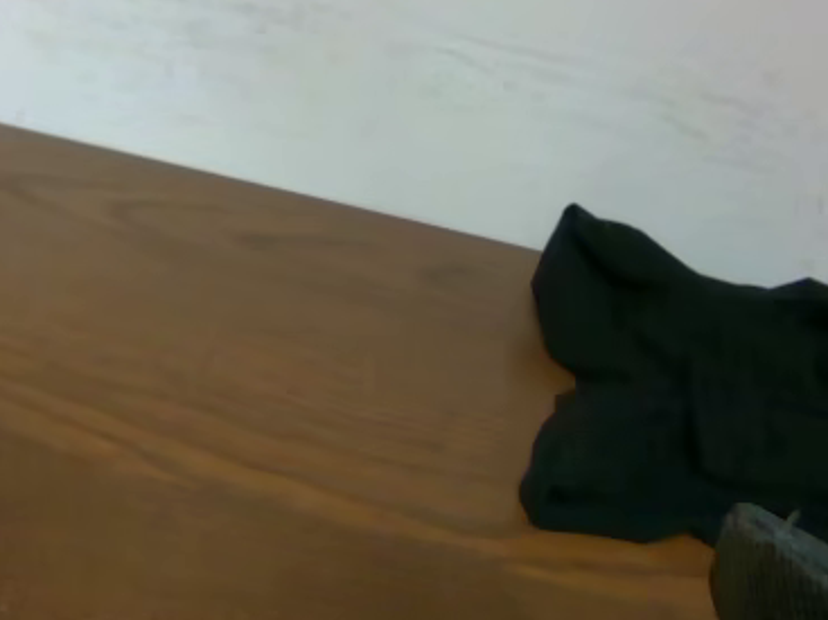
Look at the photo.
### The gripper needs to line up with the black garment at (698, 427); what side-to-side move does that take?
right by 7.1 in

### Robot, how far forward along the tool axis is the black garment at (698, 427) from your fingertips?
9.8 in

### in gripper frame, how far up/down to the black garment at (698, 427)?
down by 6.0 in

